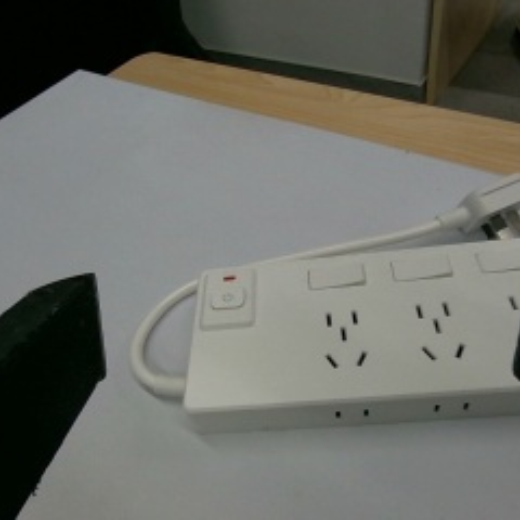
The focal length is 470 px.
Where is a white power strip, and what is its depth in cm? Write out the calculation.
Pixel: (358, 339)
Edge pixels: (402, 251), (415, 420)
Apparent size = √((415 - 402)² + (420 - 251)²) = 169 px
Real size ≈ 8.7 cm
Depth = focal length · real size / apparent size = 470 · 8.7 / 169 = 24.2 cm
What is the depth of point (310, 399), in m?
0.206
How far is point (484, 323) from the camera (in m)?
0.217
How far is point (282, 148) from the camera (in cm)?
38.0
